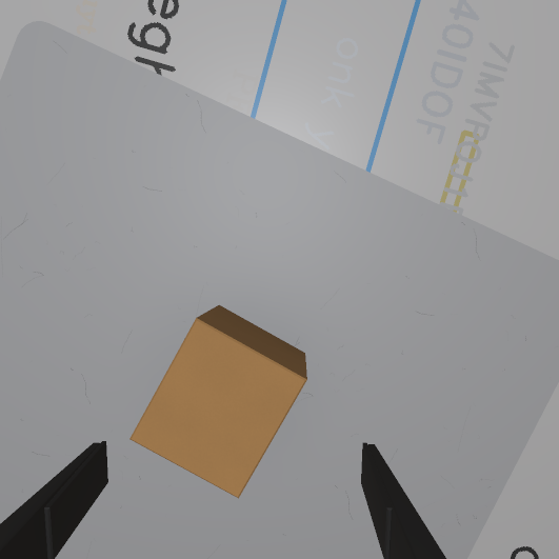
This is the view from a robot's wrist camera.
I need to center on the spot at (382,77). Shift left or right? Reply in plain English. Looks like right.
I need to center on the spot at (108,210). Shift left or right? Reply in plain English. Looks like left.
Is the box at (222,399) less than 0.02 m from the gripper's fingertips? no
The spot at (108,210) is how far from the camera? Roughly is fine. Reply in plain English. The depth is 0.24 m.
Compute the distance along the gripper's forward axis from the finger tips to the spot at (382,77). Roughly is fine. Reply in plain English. Close to 0.10 m.
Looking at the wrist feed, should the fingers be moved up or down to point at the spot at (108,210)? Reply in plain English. Shift up.
